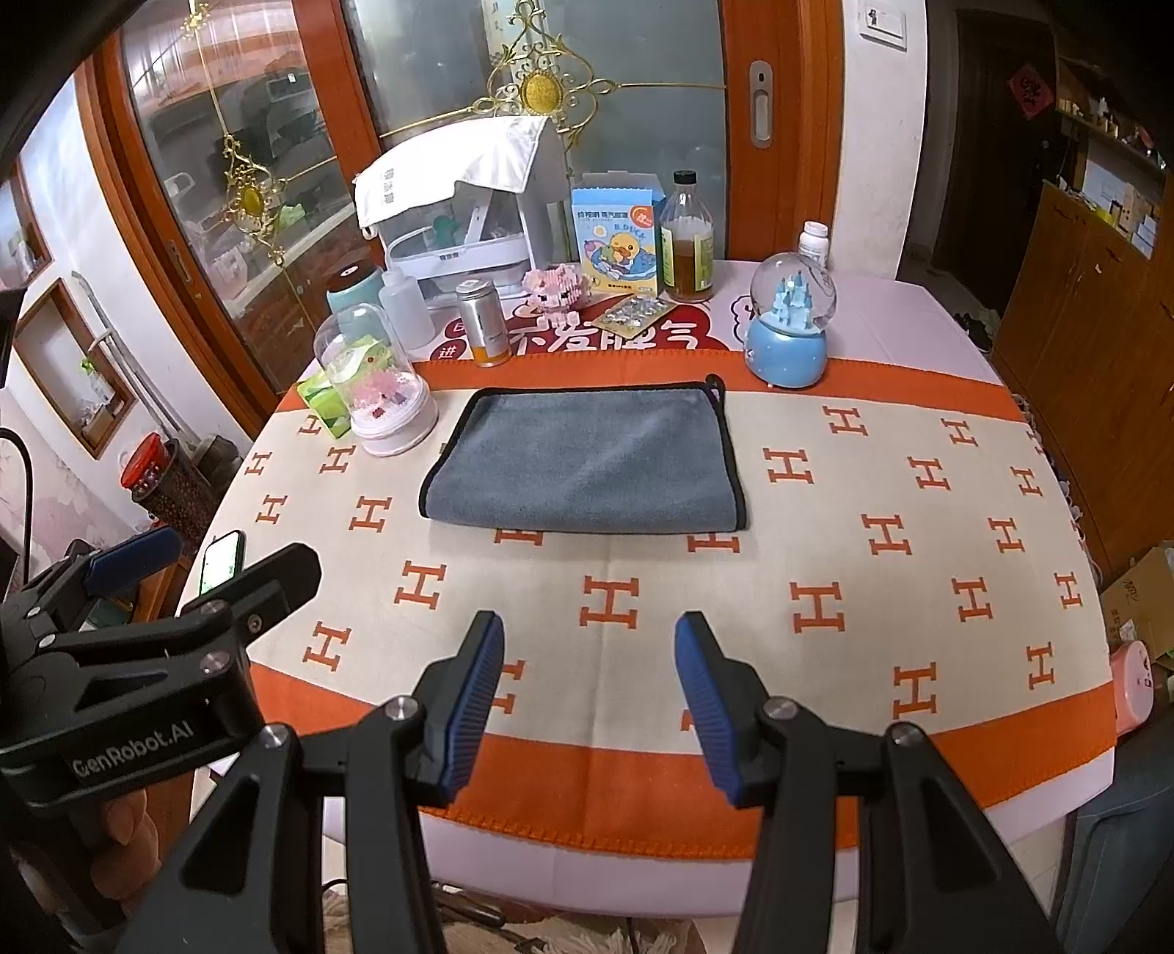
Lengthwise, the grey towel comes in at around 30.0 cm.
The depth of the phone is 43.2 cm.
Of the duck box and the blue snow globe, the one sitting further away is the duck box.
